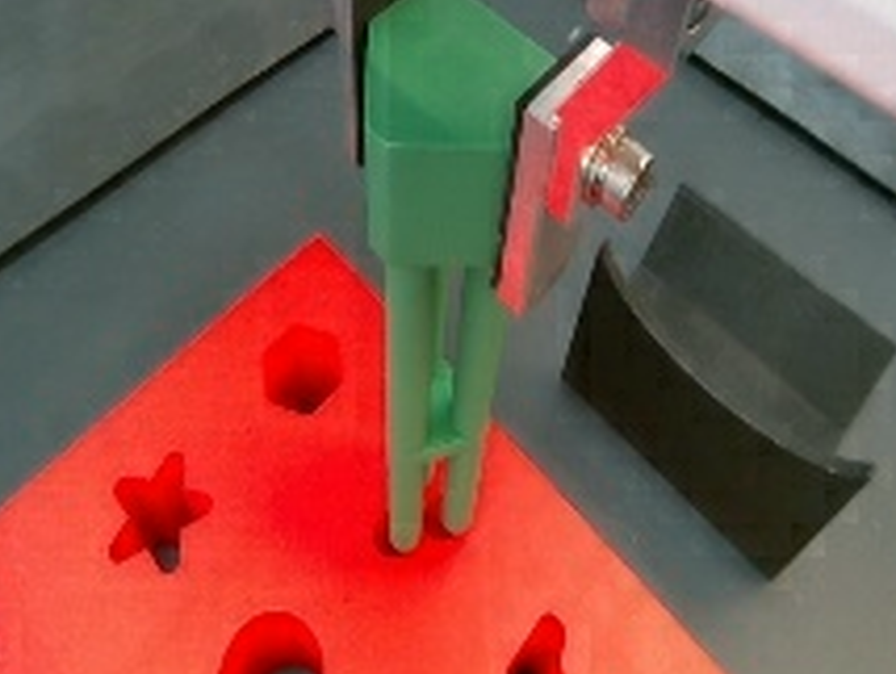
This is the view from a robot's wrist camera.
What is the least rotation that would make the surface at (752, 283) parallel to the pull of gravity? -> approximately 35°
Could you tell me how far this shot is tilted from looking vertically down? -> approximately 36°
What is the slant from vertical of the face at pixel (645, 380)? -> approximately 0°
